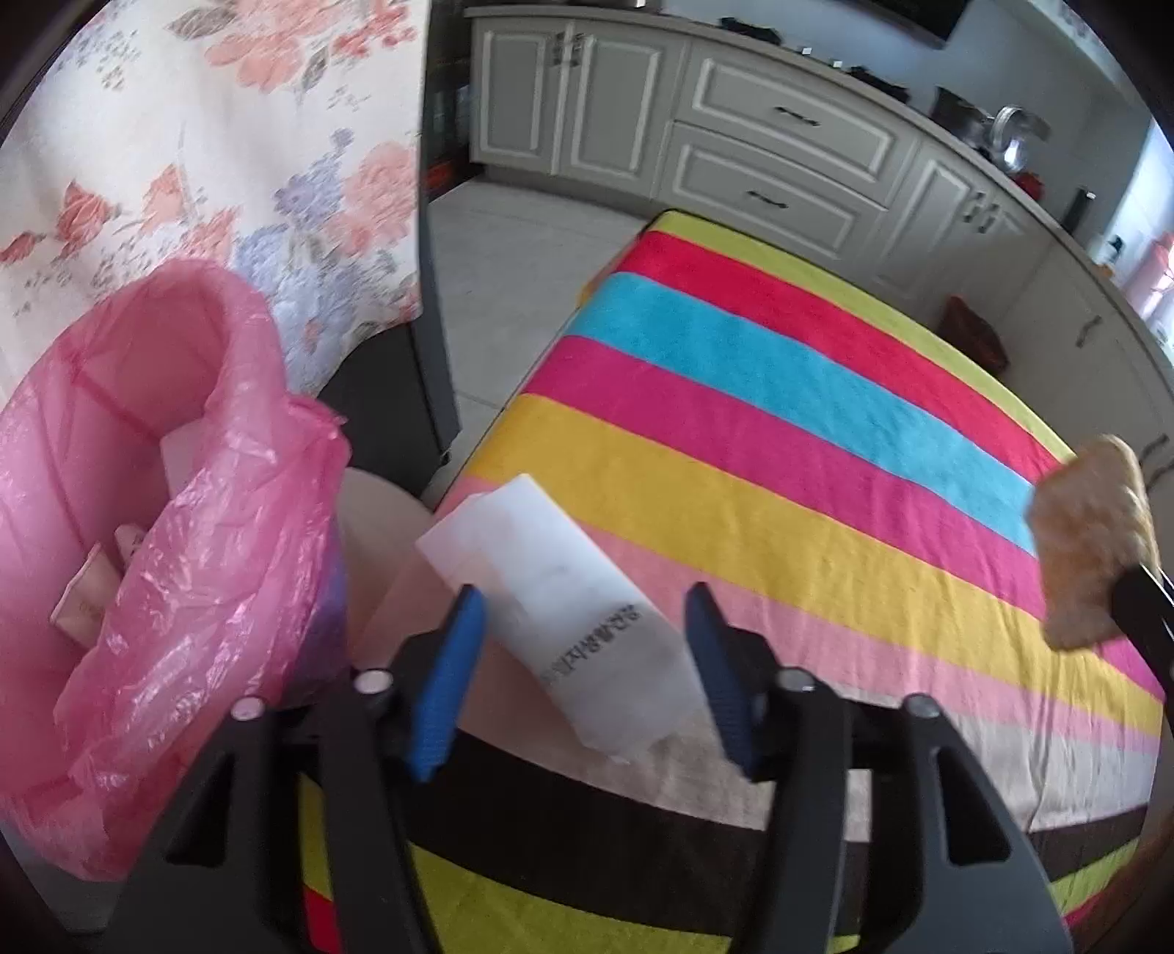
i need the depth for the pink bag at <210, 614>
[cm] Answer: Close to 6.5 cm.
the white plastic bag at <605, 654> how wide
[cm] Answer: About 4.1 cm across.
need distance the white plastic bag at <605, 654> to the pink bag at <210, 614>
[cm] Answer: I get 10.4 cm.
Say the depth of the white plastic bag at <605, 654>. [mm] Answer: Roughly 125 mm from the viewpoint.
